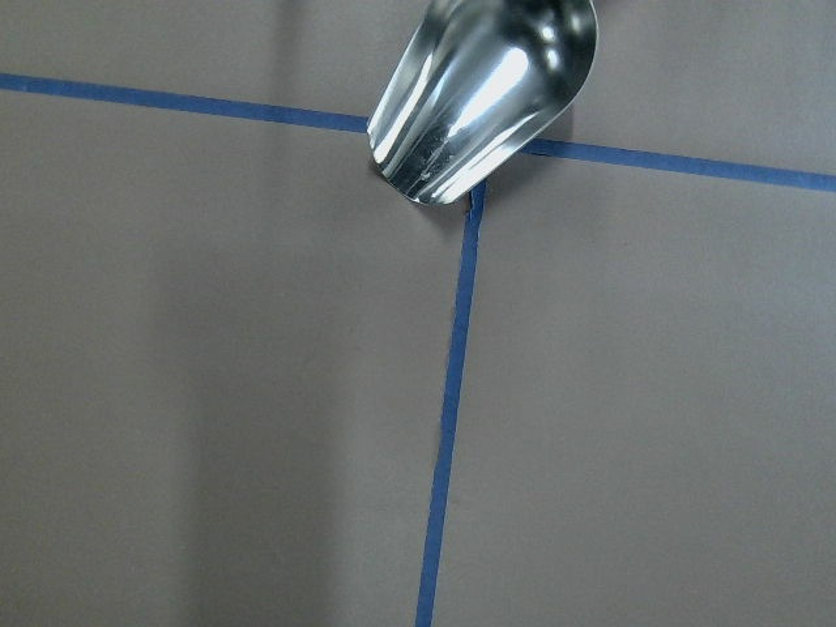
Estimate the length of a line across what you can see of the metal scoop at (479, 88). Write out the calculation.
Actual span ≈ 9.1 cm
Edge pixels: (406, 50), (548, 125)
Apparent span = √((548 − 406)² + (125 − 50)²) = 161 px
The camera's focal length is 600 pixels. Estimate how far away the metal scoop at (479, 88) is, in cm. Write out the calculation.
Distance = focal length × actual span / apparent span = 600 × 9.1 / 161 = 33.9 cm
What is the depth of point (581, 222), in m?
0.373
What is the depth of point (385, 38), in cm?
37.3
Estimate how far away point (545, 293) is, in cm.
37.3
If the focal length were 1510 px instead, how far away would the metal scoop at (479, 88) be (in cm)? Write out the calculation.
Distance = focal length × actual span / apparent span = 1510 × 9.1 / 161 = 85.3 cm
